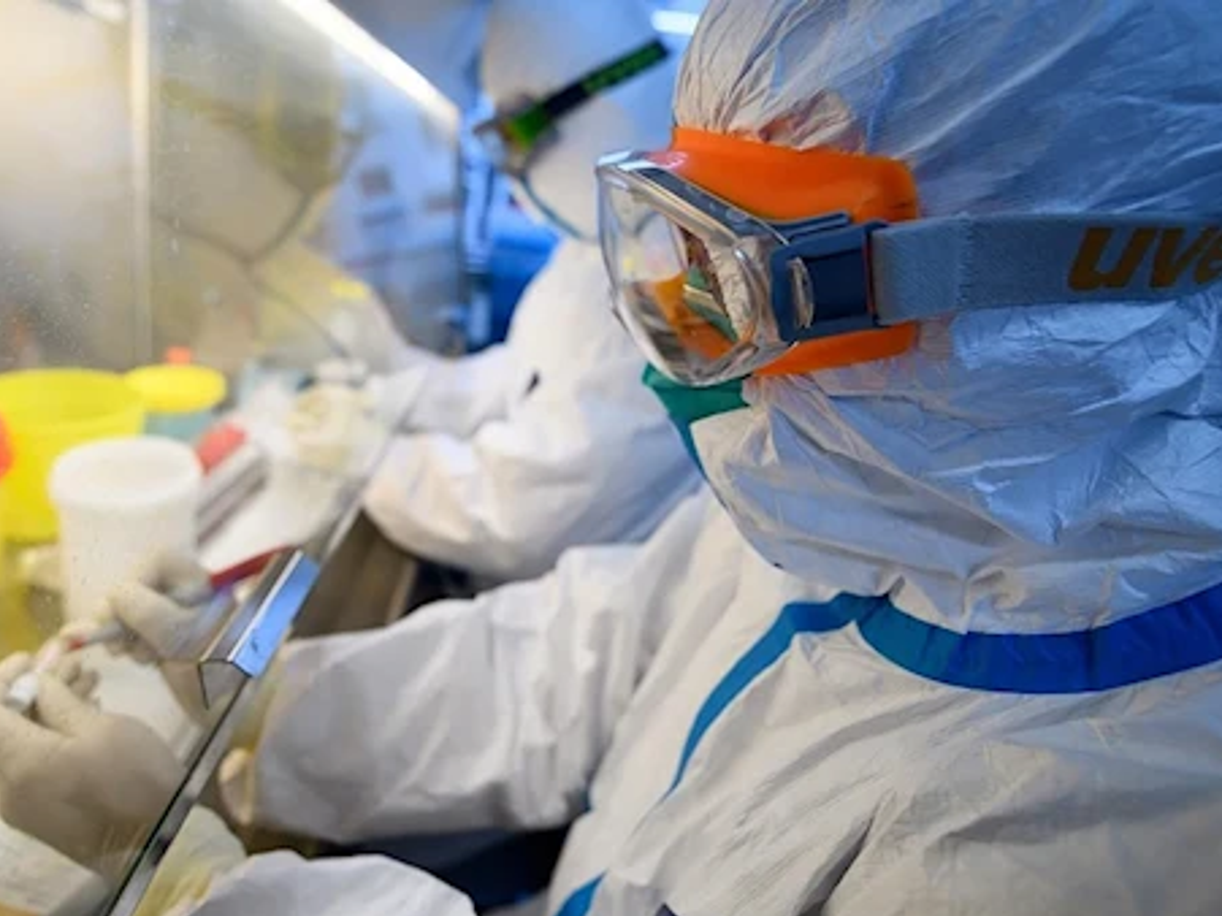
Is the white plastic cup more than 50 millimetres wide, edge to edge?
yes

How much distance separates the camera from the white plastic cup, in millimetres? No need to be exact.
640 millimetres

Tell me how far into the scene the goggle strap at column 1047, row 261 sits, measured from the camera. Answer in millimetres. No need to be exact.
455 millimetres

